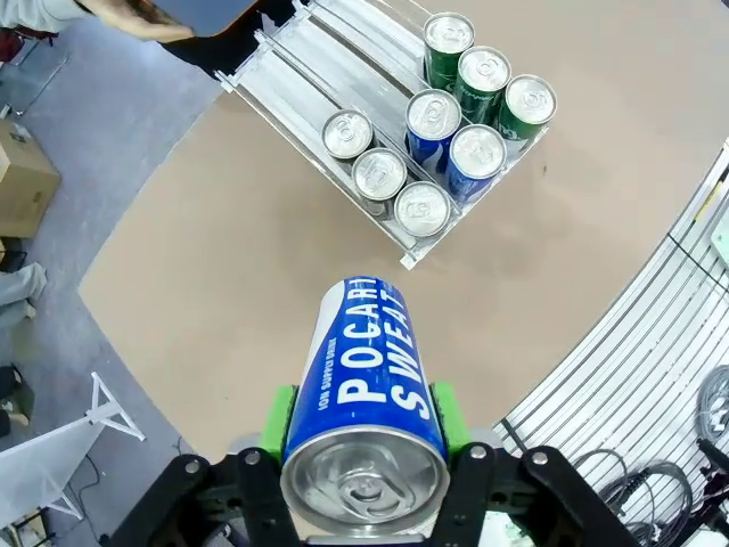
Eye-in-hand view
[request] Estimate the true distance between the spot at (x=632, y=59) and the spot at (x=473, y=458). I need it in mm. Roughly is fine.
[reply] 622 millimetres
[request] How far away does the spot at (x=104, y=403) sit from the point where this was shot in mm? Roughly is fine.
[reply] 1551 millimetres
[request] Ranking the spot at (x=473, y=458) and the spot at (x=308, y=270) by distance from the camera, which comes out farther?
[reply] the spot at (x=308, y=270)
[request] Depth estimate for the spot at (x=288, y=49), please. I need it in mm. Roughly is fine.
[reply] 514 millimetres
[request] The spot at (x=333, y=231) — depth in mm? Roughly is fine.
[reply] 516 millimetres
